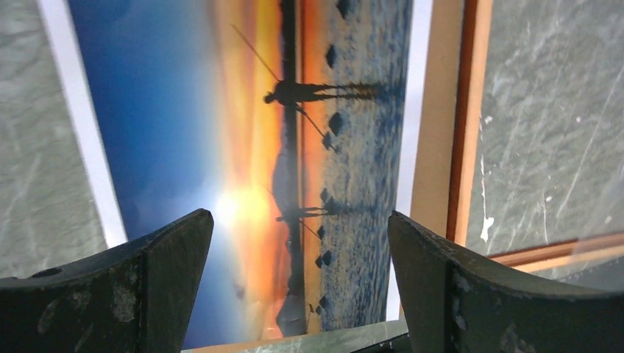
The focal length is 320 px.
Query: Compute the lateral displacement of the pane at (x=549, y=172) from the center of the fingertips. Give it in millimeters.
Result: Right by 279 mm
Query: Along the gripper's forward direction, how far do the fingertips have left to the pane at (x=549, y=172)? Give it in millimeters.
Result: 156 mm
